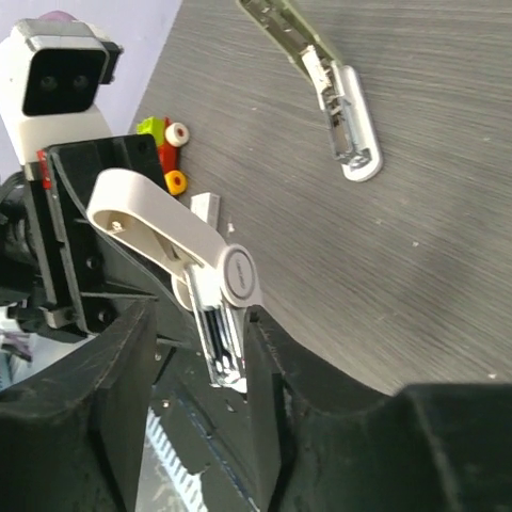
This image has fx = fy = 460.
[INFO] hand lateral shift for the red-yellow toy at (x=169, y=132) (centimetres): left 4
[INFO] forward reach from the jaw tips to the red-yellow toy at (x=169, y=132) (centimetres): 38
